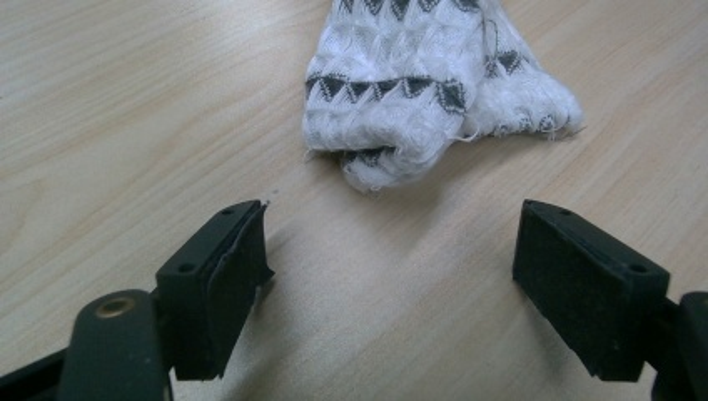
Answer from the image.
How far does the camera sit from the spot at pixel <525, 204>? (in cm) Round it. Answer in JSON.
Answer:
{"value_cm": 9}
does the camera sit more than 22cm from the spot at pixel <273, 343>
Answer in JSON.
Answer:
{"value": false}
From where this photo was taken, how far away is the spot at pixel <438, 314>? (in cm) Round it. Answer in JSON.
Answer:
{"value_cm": 10}
